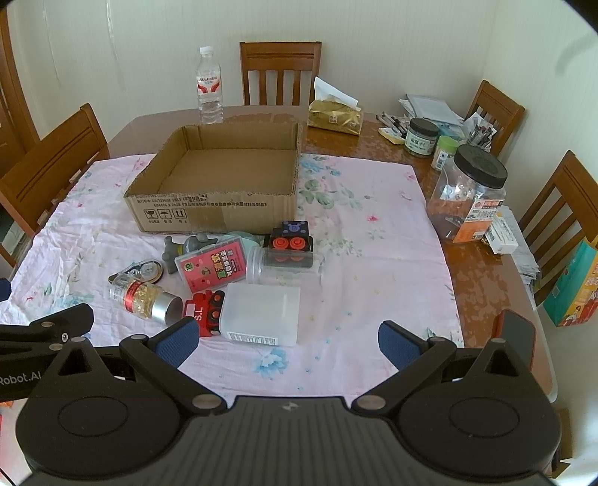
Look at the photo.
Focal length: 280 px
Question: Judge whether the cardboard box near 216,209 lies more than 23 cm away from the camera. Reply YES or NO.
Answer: YES

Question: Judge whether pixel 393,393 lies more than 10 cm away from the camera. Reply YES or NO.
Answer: NO

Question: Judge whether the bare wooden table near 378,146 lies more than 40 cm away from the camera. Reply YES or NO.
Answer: YES

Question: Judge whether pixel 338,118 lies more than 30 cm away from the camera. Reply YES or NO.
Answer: YES

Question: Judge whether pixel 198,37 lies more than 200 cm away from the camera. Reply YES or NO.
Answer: NO

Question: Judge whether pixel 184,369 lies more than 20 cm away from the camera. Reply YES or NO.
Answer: YES

